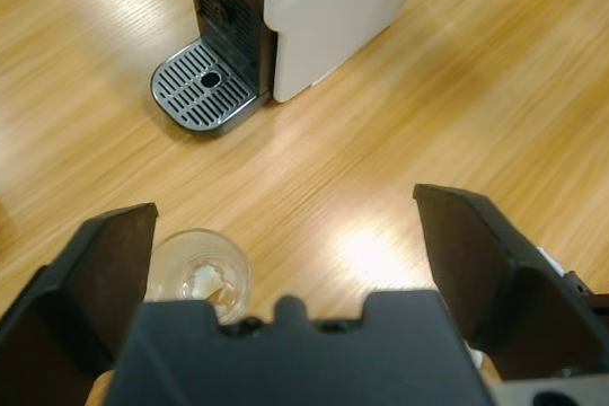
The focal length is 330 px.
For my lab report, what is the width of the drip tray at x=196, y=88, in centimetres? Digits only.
8.7
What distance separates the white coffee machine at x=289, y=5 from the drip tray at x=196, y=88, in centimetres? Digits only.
12.3
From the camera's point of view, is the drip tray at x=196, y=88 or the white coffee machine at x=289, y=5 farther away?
drip tray
